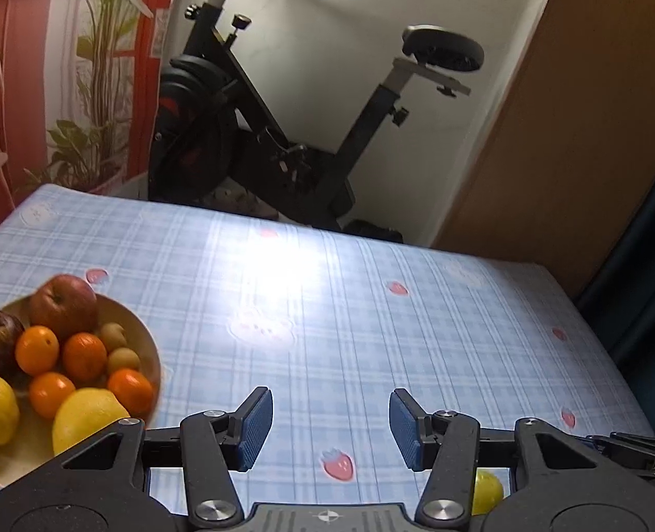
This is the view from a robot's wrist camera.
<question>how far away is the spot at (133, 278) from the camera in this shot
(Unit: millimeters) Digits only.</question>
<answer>362</answer>
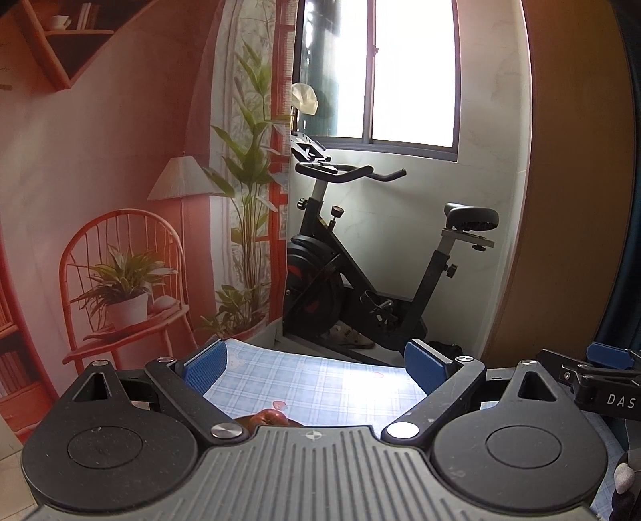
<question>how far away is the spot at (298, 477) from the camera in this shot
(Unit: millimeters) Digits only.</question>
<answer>46</answer>
